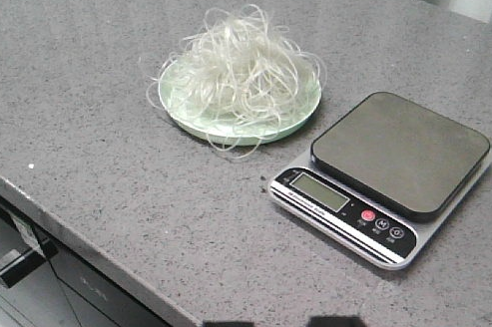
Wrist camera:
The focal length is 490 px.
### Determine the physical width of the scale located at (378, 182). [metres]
0.141 m

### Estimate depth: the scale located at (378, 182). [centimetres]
44.4 cm

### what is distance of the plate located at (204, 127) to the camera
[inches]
20.6 in

